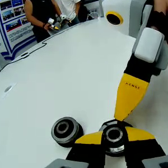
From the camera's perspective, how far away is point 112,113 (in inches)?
6.65

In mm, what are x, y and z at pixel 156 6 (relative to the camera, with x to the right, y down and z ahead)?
(79, -91, 96)

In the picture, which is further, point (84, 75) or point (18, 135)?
point (84, 75)

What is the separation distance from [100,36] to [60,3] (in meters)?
1.301

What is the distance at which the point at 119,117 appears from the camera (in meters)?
0.109

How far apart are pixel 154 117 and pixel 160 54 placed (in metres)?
0.086

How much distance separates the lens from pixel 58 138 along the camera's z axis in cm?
14.2

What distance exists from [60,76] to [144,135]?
275 millimetres

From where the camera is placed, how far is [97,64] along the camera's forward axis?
1.016ft

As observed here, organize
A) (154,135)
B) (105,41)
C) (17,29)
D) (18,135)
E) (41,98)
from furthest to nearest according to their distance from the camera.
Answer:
(17,29) > (105,41) > (41,98) > (18,135) > (154,135)

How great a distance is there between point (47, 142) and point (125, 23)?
0.692 feet

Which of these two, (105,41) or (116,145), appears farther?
(105,41)

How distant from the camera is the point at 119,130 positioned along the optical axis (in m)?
0.122

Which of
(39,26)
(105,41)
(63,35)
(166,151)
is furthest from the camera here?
(39,26)

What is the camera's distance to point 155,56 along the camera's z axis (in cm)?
8.8

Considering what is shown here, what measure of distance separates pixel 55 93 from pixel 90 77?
87mm

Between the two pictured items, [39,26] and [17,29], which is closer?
[39,26]

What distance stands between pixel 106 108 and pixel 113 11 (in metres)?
0.145

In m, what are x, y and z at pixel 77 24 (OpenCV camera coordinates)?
(-0.121, -0.747, 1.391)

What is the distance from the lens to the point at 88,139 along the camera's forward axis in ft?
0.302

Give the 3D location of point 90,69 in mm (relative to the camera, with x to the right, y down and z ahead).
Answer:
(18, -38, 300)

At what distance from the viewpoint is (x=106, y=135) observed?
123 millimetres

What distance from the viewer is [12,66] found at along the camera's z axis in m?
0.715
